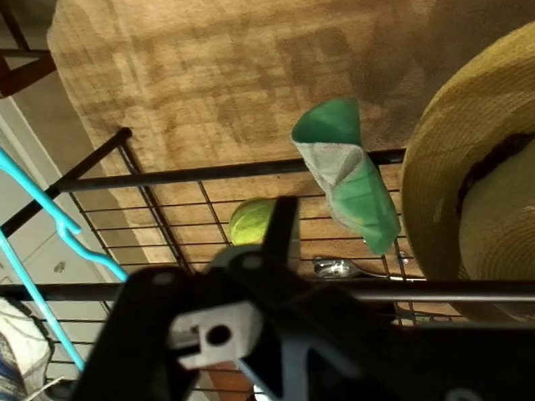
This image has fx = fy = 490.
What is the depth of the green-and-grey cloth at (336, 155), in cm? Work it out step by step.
Physical span ≈ 15.6 cm
Opposite edges: (318, 104), (371, 250)
Span in pixels = sqrt((371 - 318)^2 + (250 - 104)^2) = 155 px
Distance = focal length * physical span / span in pixels = 490 * 15.6 / 155 = 49.3 cm
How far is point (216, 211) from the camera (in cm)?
78.6
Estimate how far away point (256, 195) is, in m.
0.745
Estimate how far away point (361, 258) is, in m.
0.750
